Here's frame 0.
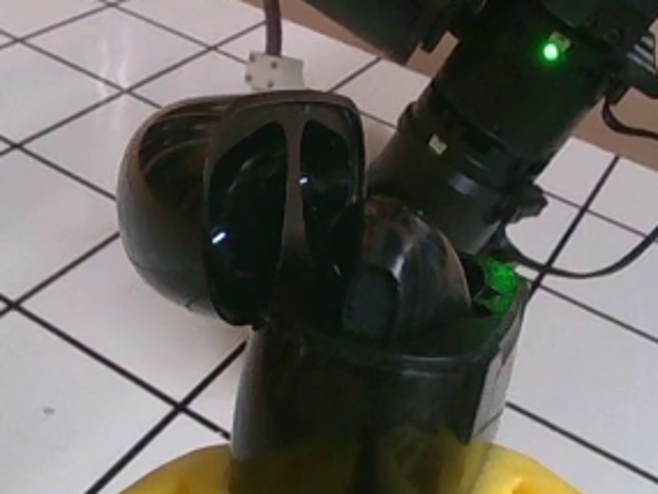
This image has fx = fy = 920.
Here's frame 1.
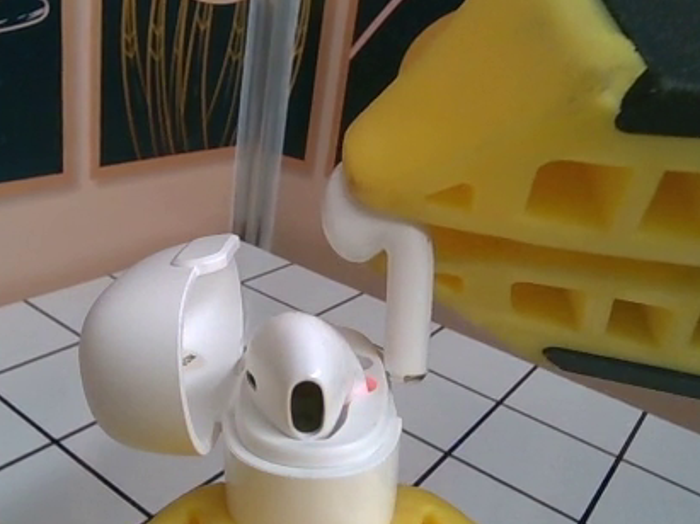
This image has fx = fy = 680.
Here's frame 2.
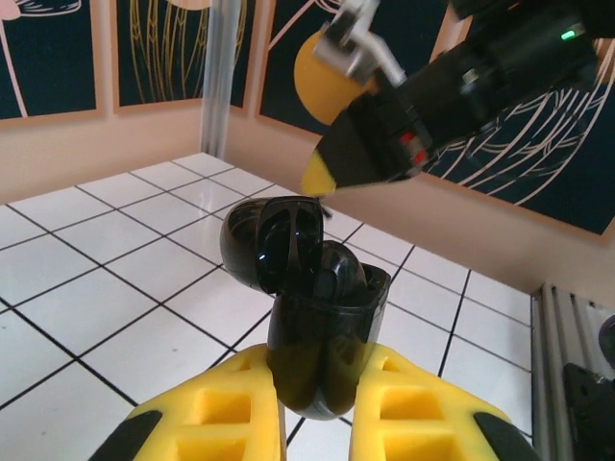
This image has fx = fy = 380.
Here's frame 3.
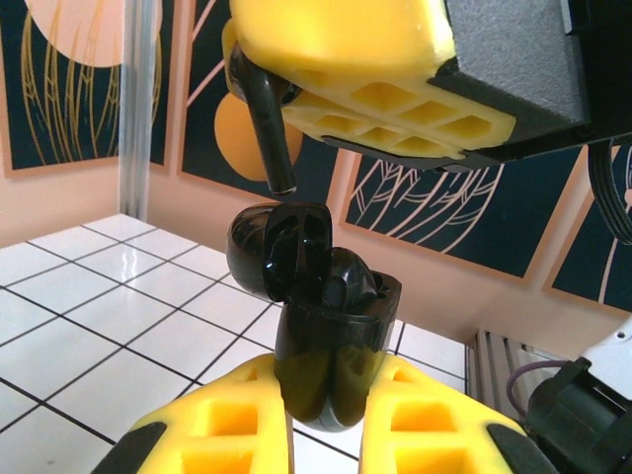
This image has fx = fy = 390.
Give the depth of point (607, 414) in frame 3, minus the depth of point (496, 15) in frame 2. 7.4 cm
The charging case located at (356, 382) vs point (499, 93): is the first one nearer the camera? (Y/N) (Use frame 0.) Y
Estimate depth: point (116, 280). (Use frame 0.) 46.3 cm
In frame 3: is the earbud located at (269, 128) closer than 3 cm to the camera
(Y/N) N
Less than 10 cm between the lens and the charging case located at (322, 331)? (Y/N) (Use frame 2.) Y
